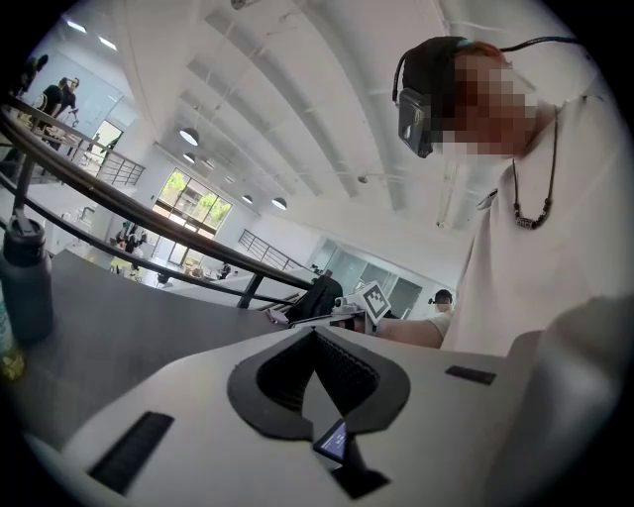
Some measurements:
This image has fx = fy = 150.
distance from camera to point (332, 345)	0.08 meters
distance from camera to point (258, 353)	0.06 meters
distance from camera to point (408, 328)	0.28 meters
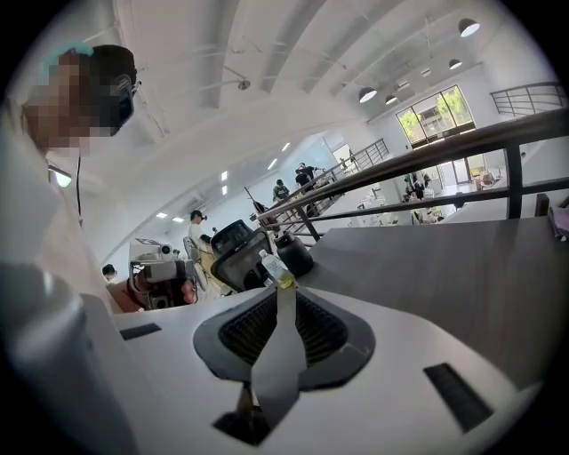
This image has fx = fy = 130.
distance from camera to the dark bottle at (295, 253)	0.57 meters
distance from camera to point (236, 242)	0.82 meters
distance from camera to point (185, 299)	0.20 meters
